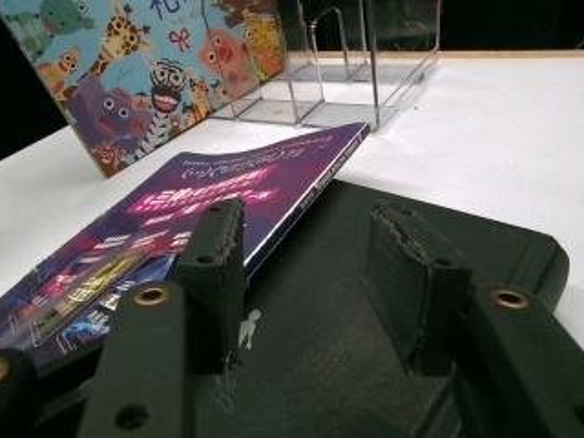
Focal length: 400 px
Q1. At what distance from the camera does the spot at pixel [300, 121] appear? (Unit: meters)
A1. 0.368 m

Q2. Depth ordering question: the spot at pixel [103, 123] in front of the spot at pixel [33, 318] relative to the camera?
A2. No

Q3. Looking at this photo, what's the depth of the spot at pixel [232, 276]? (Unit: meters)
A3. 0.083 m

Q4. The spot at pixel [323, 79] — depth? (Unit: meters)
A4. 0.442 m

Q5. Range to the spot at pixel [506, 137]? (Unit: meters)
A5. 0.286 m

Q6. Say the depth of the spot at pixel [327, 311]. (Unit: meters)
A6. 0.154 m

